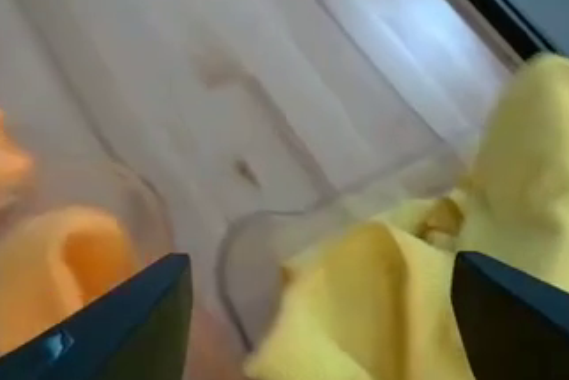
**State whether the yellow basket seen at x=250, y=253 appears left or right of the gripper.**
left

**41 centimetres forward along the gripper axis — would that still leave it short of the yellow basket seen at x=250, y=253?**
no

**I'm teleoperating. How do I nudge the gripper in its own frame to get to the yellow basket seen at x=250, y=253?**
left 3.1 centimetres, down 10.4 centimetres and forward 21.5 centimetres

